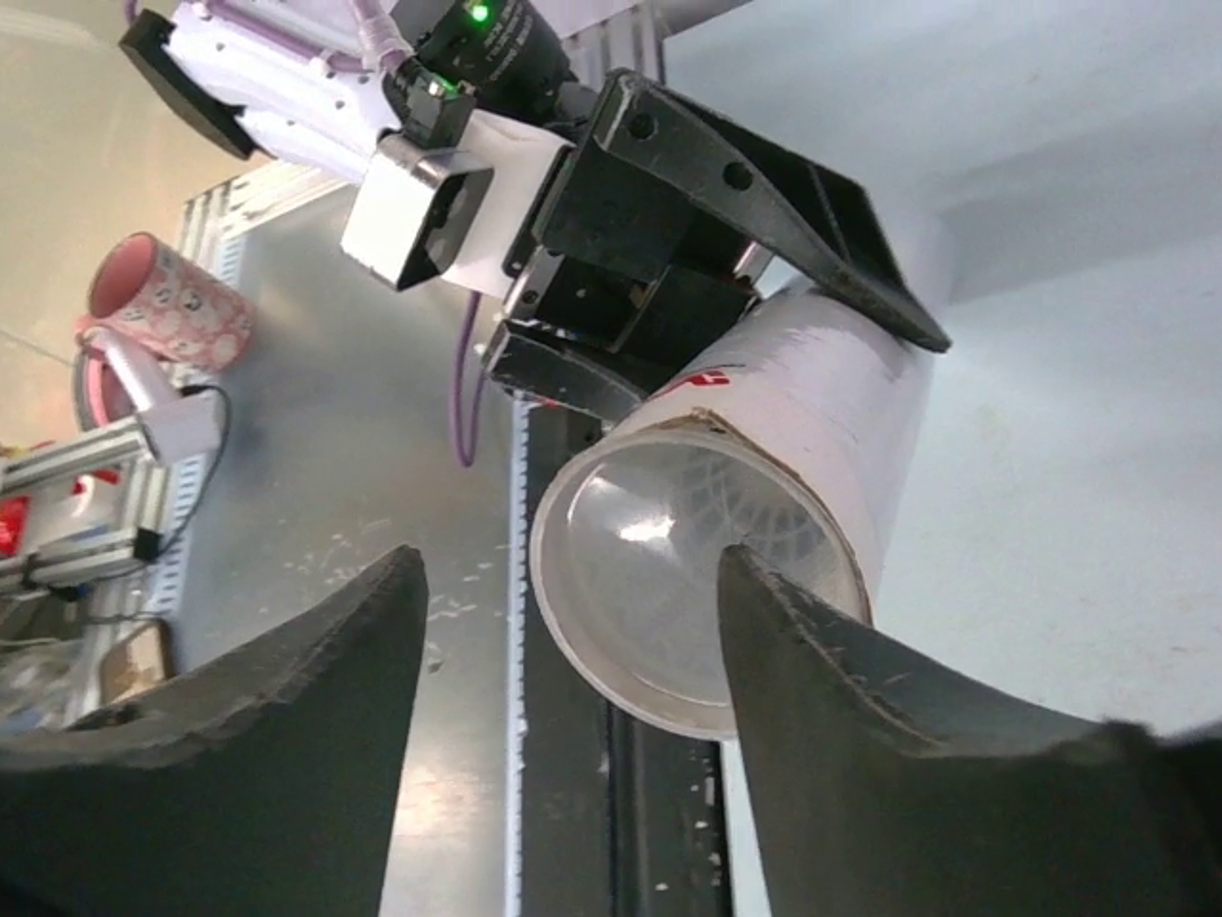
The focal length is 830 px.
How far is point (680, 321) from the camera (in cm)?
30.9
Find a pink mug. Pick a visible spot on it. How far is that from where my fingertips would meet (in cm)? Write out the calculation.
Where the fingertips would meet: pixel (568, 558), depth ≈ 14.9 cm
Pink mug: pixel (157, 297), depth ≈ 70.5 cm
Ahead = object depth - fingertip depth = 70.5 - 14.9 = 55.6 cm
Right of the fingertips ≈ -35.7 cm
Down from the fingertips ≈ -15.8 cm
Distance = √(ahead² + right² + down²) = √(55.6² + (-35.7)² + (-15.8)²) = 67.9 cm
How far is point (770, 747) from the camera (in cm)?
10.7
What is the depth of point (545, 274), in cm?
28.6
